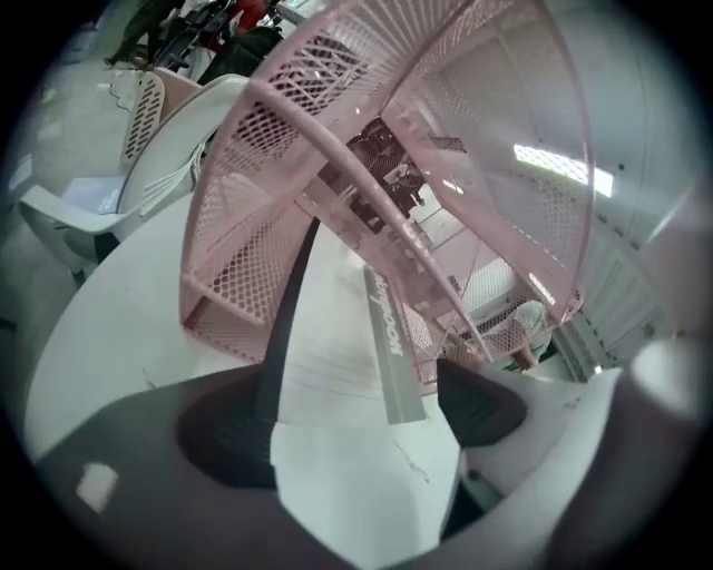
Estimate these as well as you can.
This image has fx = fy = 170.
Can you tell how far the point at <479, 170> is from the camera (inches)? I'd estimate 92.1 inches.
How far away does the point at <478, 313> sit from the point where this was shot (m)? It's 3.798 metres away.
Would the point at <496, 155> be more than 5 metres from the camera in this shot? nope
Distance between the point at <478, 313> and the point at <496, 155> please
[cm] Around 354.8 centimetres, point to point.
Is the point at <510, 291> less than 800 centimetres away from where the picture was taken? yep
